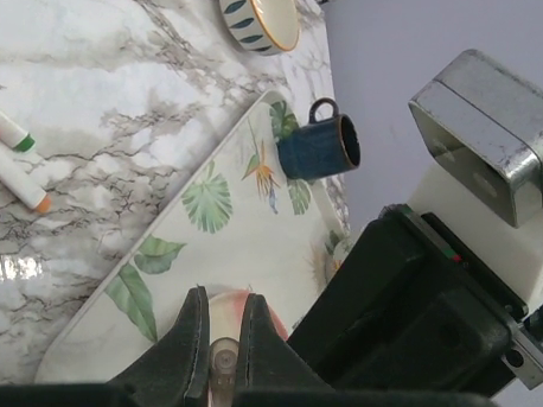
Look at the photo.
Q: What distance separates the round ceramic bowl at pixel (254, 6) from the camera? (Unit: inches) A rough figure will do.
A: 17
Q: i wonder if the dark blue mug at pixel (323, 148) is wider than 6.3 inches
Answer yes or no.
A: No.
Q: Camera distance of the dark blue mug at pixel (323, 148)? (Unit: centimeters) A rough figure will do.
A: 51
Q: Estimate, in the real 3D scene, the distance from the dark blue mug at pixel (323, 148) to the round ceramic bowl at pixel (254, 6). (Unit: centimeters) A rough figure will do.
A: 16
